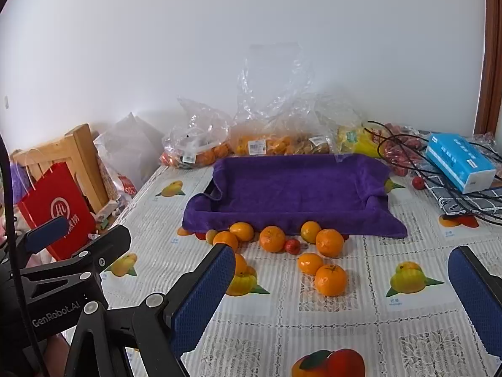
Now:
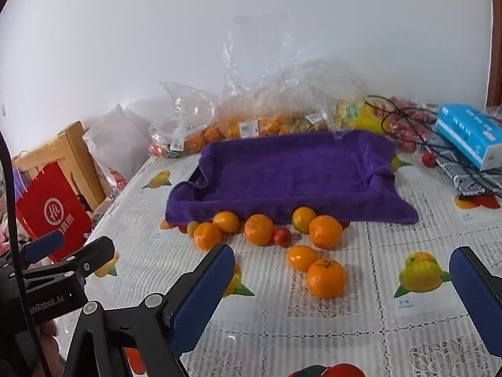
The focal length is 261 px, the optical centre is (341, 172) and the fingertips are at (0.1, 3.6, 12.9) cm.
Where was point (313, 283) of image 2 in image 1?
[321, 284]
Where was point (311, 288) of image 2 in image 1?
[319, 287]
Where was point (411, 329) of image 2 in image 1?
[400, 322]
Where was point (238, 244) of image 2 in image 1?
[253, 251]
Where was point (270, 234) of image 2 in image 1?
[282, 243]
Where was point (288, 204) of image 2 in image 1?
[297, 219]
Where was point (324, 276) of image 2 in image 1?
[331, 278]
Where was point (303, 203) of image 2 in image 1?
[311, 218]
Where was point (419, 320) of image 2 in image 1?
[406, 315]
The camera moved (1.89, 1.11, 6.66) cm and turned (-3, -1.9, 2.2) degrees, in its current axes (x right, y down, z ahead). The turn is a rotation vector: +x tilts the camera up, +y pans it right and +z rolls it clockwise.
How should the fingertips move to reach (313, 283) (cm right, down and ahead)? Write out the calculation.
Same point in image 1: (321, 284)
Lens distortion: small
With the camera's turn undone = (321, 284) rotated by (3, 1.9, -2.2) degrees = (334, 268)
Parallax in x = 334 − 313 = 21 px
Pixels from centre = 334 − 341 = -7 px
Depth = (focal length × move right − pixels from centre × move ahead) ÷ parallax = (261 × 1.89 − (-7) × 6.66) ÷ 21 = (493.29 − (-46.62)) ÷ 21 = 539.91 ÷ 21 = 25.7 cm
Right of the camera ≈ -3.0 cm
Down from the camera ≈ 11.7 cm
From the fingertips = (right, down, depth) − fingertips = (-3.0, 11.7, 25.7) − (0.1, 3.6, 12.9) = (-3.1, 8.1, 12.8) cm
If I closed now, would that point be between the fingertips? no
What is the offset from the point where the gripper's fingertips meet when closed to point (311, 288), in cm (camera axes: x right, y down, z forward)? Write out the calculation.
Same point in image 1: (319, 287)
Lens distortion: small
With the camera's turn undone = (319, 287) rotated by (3, 1.9, -2.2) degrees = (332, 271)
Parallax in x = 332 − 311 = 21 px
Pixels from centre = 332 − 341 = -9 px
Depth = (focal length × move right − pixels from centre × move ahead) ÷ parallax = (261 × 1.89 − (-9) × 6.66) ÷ 21 = (493.29 − (-59.94)) ÷ 21 = 553.23 ÷ 21 = 26.3 cm
Right of the camera ≈ -3.2 cm
Down from the camera ≈ 12.5 cm
From the fingertips = (right, down, depth) − fingertips = (-3.2, 12.5, 26.3) − (0.1, 3.6, 12.9) = (-3.3, 8.9, 13.4) cm
If I closed now, would that point be between the fingertips? no
